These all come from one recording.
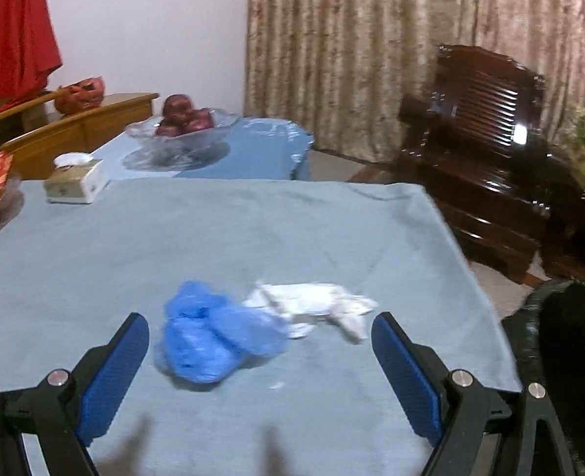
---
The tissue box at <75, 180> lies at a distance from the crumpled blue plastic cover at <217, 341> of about 43.0 cm.
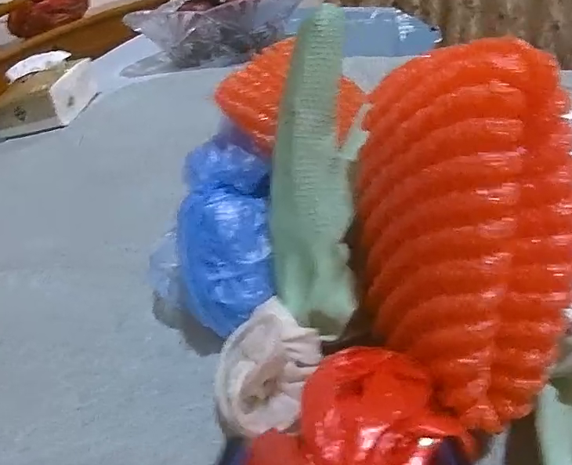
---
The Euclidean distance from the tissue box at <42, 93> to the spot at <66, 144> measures 9.6 cm.
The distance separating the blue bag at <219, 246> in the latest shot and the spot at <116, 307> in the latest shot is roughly 7.9 cm.
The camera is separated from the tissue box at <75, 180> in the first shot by 42.7 cm.
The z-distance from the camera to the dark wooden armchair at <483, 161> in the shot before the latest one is 141.9 cm.
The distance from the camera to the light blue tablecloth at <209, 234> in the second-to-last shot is 39.6 cm.
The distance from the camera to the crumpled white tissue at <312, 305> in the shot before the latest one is 27.0 cm.
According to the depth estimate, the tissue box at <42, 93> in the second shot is 47.3 cm from the camera.
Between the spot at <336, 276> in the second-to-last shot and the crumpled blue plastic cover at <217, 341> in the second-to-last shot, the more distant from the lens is the spot at <336, 276> in the second-to-last shot.
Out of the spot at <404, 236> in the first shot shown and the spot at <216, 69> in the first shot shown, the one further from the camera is the spot at <216, 69> in the first shot shown.
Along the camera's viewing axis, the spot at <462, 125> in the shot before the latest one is 144.3 cm out.
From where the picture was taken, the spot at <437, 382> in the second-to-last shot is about 7.1 cm away.
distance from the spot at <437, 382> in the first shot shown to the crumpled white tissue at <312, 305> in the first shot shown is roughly 20.1 cm
